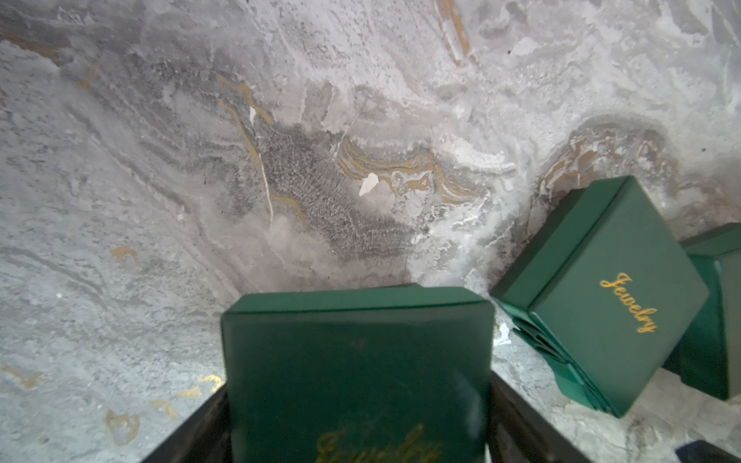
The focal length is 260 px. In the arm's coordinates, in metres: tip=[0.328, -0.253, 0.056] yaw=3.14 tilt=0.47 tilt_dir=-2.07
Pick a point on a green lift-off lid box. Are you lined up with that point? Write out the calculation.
Green lift-off lid box: at (600, 293)
Going straight down, the gripper lands at: (345, 335)
Error right in the image ≈ 0.117 m
Error up in the image ≈ 0.023 m
Image right, in the arm's axes = (cos(yaw), sin(yaw)) = (cos(3.14), sin(3.14)) = (-1.000, 0.002)
Image up, in the arm's axes = (-sin(yaw), cos(yaw)) = (-0.002, -1.000)
Move = error right × image right + error up × image up = 0.117 × (-1.000, 0.002) + 0.023 × (-0.002, -1.000) = (-0.117, -0.023) m
Goal = tip + move = (0.328, -0.253) + (-0.117, -0.023) = (0.211, -0.276) m
Distance to move = √((-0.117)² + (-0.023)²) = 0.119 m
Lined up (within 0.02 m)? 0.119 ≥ 0.02, so no
